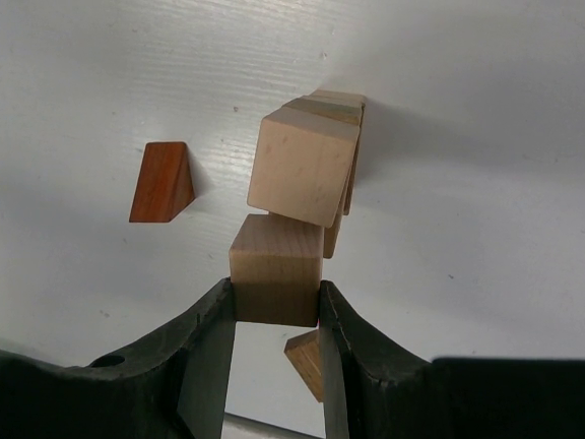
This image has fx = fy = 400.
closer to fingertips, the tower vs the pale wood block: the pale wood block
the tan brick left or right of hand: right
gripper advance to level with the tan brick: 0.05 m
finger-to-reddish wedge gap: 0.15 m
